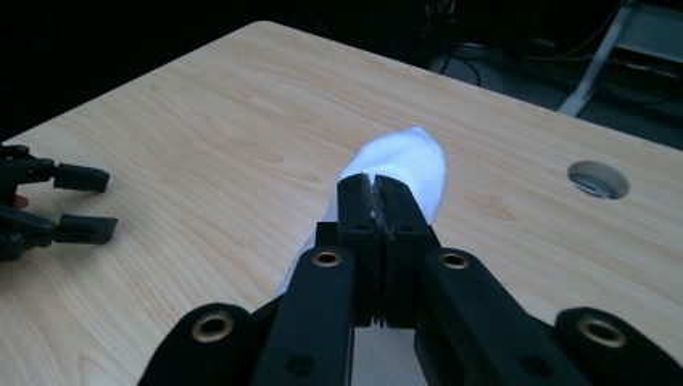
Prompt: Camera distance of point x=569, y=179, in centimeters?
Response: 32.2 centimeters

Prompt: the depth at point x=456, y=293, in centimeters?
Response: 6.3 centimeters

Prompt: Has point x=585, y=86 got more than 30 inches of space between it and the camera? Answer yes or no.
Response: Yes

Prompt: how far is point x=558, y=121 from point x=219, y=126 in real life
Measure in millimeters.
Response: 377 millimeters

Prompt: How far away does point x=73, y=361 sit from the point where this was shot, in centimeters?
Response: 23.5 centimeters

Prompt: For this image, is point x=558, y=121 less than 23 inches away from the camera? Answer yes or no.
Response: Yes

